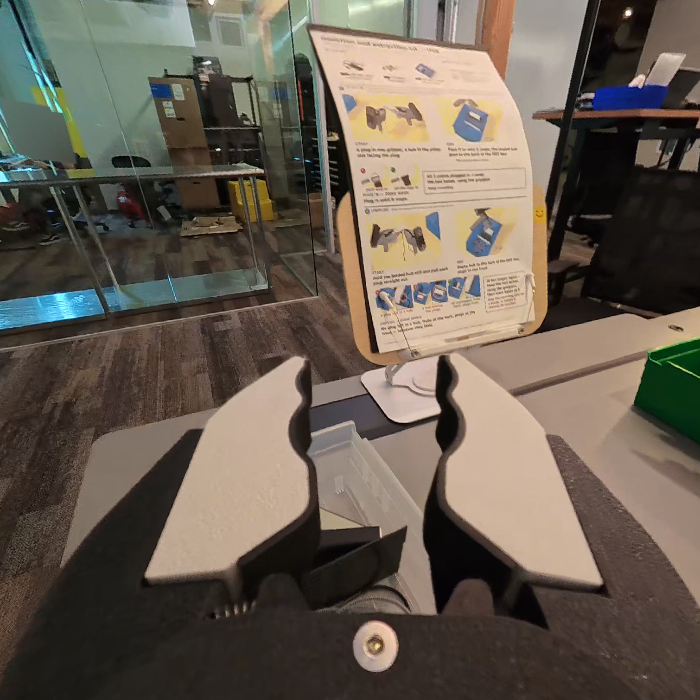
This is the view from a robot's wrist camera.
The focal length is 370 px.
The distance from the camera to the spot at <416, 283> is 0.527 m.
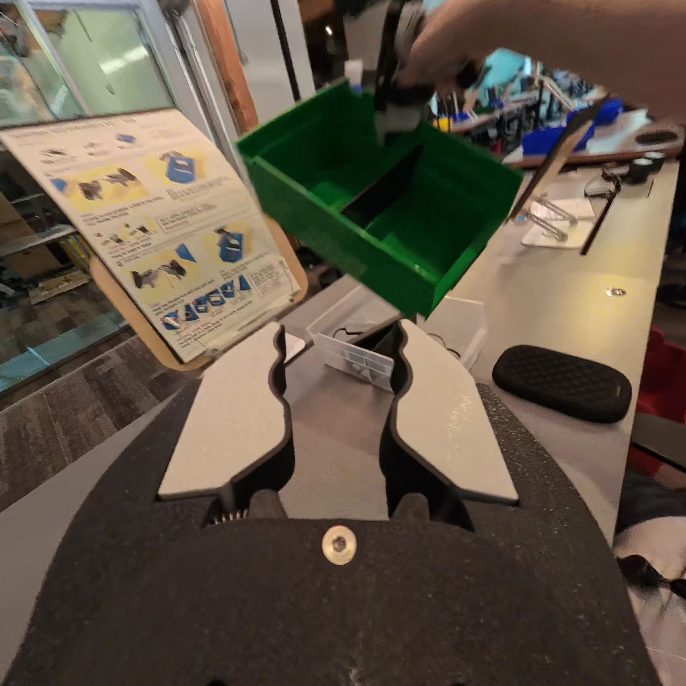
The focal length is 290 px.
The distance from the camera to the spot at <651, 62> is 0.219 m.
